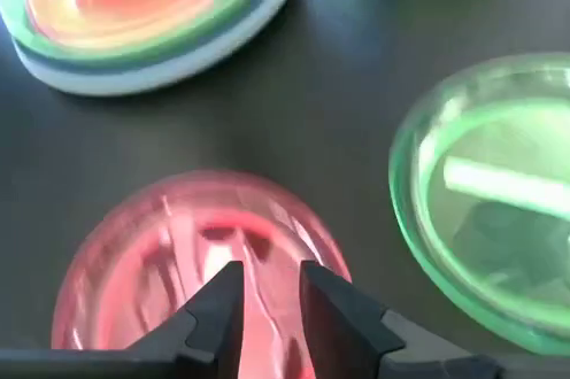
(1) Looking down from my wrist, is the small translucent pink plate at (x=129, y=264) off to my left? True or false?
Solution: true
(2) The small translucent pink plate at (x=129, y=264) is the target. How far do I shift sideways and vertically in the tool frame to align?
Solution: left: 7.7 cm / down: 5.6 cm
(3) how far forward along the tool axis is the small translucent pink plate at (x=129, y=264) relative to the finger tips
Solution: 11.0 cm
